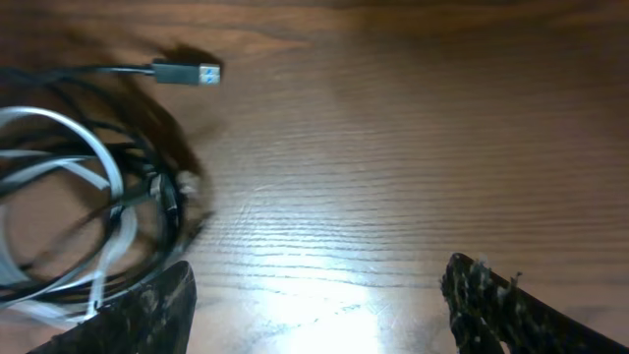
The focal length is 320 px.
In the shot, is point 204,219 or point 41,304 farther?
point 41,304

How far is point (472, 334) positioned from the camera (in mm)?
86

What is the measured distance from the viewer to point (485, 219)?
21.2cm

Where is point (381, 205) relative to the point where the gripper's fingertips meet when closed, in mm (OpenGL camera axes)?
(48, 15, -122)

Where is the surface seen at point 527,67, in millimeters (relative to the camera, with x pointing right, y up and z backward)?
(131, 66, -192)

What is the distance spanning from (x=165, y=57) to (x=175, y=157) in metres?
0.068

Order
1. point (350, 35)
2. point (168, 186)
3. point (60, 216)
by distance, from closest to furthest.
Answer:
point (350, 35)
point (168, 186)
point (60, 216)

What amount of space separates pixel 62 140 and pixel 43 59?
0.057 m

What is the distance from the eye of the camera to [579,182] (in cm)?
20.1

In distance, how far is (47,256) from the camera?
0.830 feet

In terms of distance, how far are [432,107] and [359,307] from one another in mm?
149

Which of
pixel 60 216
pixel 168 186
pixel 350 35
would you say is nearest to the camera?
pixel 350 35

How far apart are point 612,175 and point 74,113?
36.4cm

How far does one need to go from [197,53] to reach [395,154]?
14.8 centimetres

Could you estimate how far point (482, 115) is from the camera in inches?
7.87

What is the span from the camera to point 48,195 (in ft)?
0.796

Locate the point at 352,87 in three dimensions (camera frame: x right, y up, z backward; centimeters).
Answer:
(2.6, 5.7, -20.5)

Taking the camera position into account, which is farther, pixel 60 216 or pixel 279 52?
pixel 60 216

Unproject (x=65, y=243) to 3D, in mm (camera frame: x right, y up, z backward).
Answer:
(-194, -54, -249)

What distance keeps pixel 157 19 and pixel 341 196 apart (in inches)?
6.69

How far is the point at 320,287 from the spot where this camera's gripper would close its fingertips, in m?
0.146

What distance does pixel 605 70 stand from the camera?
0.188m

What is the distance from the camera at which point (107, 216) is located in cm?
24.0

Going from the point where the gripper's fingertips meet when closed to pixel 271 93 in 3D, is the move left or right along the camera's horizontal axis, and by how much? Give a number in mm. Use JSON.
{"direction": "left", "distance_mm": 26}

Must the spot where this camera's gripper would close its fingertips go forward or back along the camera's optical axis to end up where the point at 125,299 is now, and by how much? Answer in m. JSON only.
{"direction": "back", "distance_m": 0.024}

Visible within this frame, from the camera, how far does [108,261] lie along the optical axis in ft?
0.801
